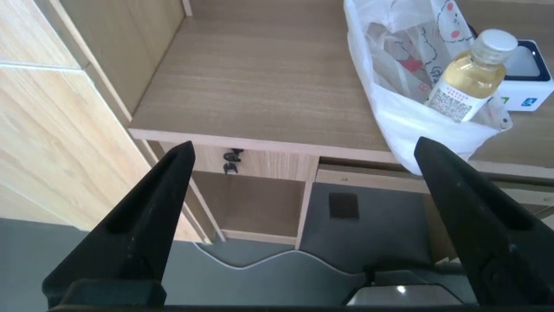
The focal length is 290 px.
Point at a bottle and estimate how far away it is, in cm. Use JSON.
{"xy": [472, 77], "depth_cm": 32.5}
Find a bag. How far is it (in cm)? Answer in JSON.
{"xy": [410, 35], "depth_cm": 54.4}
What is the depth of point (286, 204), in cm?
100.4
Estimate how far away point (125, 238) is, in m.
0.078
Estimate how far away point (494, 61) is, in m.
0.306
